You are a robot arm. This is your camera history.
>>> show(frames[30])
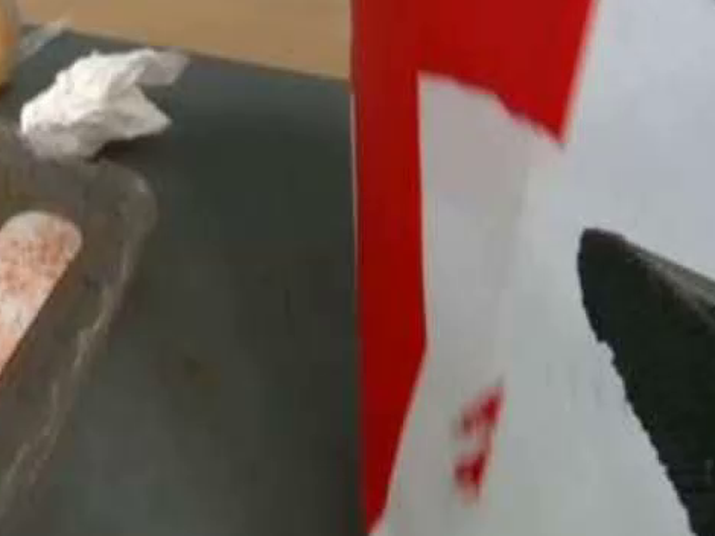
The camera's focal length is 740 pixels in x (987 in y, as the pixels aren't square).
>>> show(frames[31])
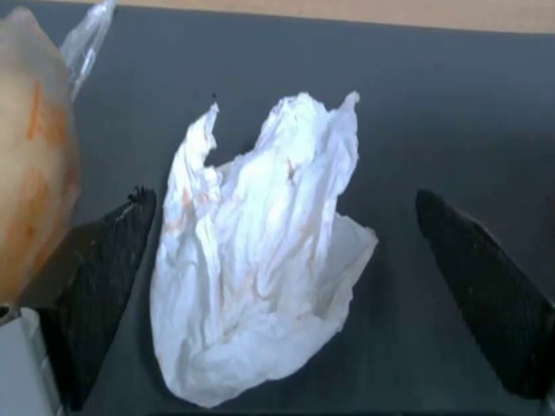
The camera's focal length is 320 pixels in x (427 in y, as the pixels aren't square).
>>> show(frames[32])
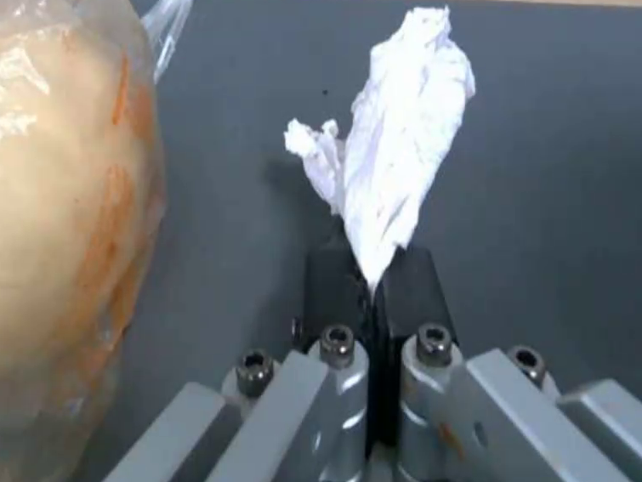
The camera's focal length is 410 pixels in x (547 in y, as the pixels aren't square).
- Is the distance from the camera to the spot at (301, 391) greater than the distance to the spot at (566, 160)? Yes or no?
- No.
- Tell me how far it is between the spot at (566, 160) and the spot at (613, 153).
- 2.5 cm.
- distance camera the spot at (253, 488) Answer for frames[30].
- 25.9 cm.
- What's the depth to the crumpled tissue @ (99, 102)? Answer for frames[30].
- 38.5 cm.
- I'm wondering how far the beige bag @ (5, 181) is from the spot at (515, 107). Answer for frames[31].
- 26.7 cm.
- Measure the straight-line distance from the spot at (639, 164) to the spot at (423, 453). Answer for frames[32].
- 17.3 cm.
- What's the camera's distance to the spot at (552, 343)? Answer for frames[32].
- 14.4 cm.
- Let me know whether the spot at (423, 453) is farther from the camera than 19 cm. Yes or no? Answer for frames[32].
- No.
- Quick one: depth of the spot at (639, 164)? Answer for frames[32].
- 19.3 cm.
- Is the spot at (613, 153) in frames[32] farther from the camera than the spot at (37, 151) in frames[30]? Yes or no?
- No.
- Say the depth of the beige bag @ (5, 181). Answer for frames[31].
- 8.6 cm.
